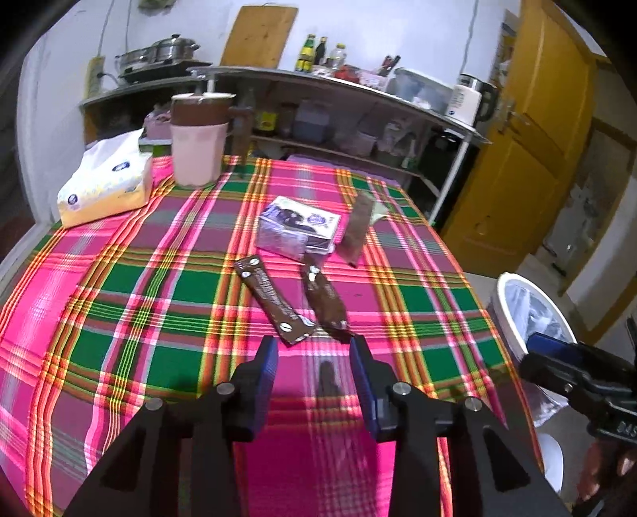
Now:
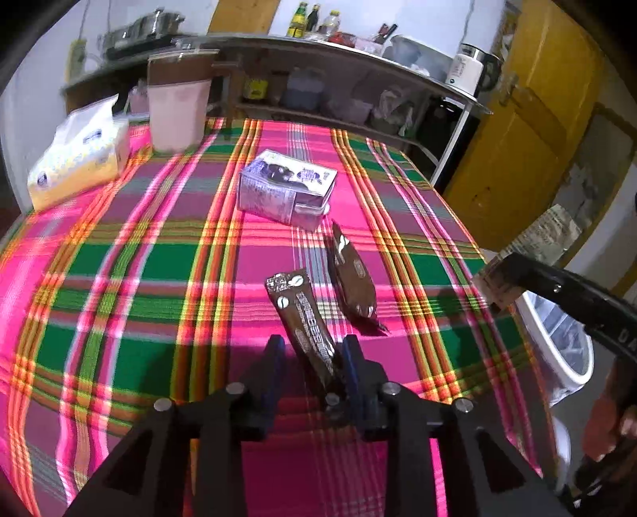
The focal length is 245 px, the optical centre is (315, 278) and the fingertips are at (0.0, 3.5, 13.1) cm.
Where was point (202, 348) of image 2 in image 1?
[224, 357]
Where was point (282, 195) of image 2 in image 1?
[295, 237]
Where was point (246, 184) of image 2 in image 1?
[264, 227]
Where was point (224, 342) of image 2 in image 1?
[243, 353]
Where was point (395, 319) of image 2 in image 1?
[381, 340]
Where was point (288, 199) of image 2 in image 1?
[300, 241]
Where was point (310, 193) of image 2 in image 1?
[318, 237]
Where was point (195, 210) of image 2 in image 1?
[217, 244]
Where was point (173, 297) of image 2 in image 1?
[200, 315]
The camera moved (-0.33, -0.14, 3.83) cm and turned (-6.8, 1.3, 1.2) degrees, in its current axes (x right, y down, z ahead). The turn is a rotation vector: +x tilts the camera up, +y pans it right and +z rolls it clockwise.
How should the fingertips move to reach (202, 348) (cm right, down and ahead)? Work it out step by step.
In image 1: (224, 357)
Lens distortion: too large to triangulate
Depth by eye ~ 11.7 cm
Right of the camera ~ -6.1 cm
Down from the camera ~ 3.8 cm
From the fingertips = (right, down, depth) - fingertips = (-6.1, 3.8, 11.7) - (0.0, 3.5, 13.1) = (-6.1, 0.3, -1.4) cm
Is that point where the fingertips would close? no
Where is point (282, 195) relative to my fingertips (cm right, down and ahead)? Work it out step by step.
In image 1: (295, 237)
Lens distortion: too large to triangulate
Depth by eye ~ 17.3 cm
Right of the camera ~ -2.4 cm
Down from the camera ~ -6.2 cm
From the fingertips = (right, down, depth) - fingertips = (-2.4, -6.2, 17.3) - (0.0, 3.5, 13.1) = (-2.4, -9.7, 4.2) cm
Is that point where the fingertips would close? no
